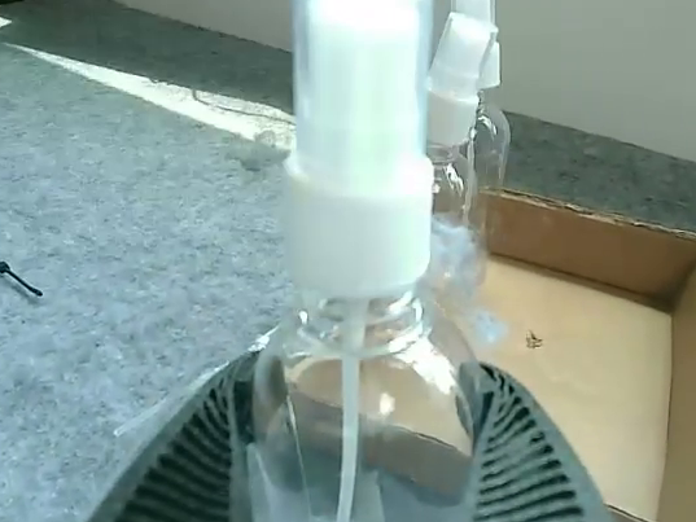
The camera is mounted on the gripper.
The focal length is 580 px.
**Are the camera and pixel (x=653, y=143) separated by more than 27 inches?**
no

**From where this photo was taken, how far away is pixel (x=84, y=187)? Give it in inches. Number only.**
15.0

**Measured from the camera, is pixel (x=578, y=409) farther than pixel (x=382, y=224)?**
yes

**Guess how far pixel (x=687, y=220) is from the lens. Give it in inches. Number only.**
13.8

